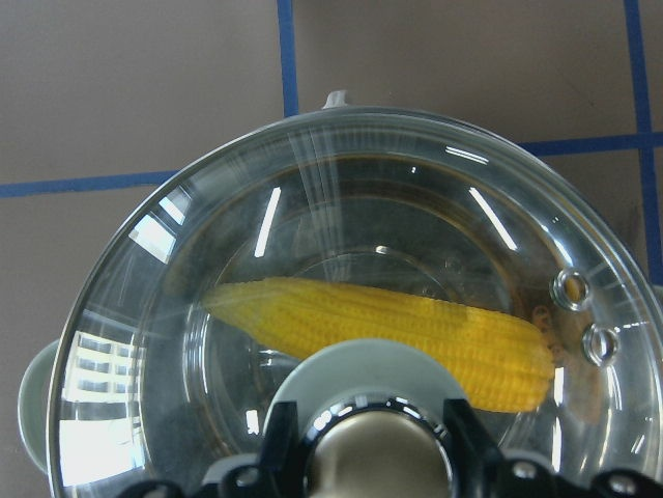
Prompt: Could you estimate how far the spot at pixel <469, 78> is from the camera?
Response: About 33.0 centimetres.

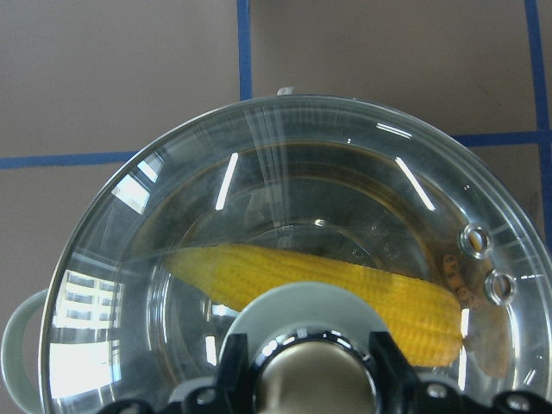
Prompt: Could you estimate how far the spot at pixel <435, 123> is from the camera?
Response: About 32.3 centimetres.

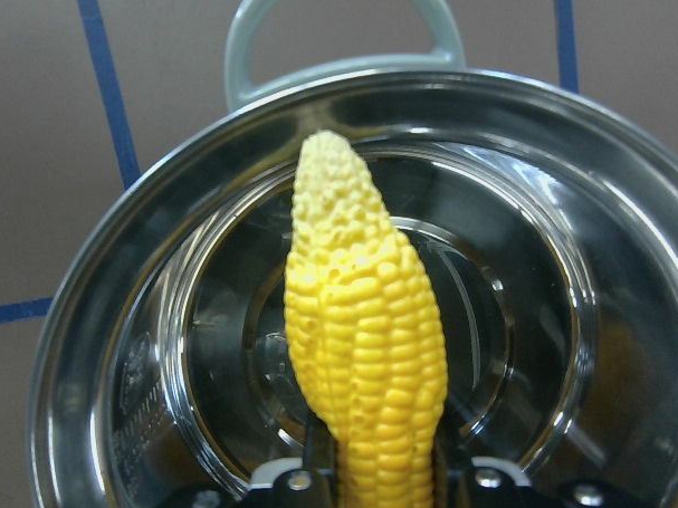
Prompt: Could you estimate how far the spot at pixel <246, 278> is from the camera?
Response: About 24.2 centimetres.

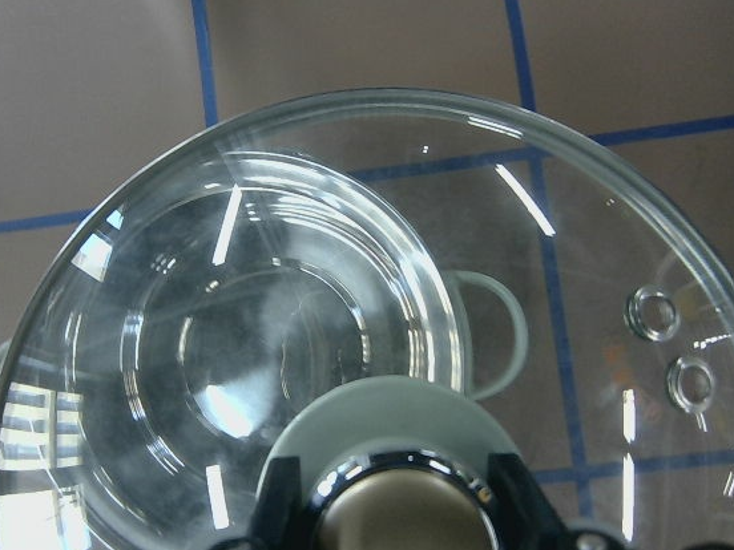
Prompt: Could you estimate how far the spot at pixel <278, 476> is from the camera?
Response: About 14.3 centimetres.

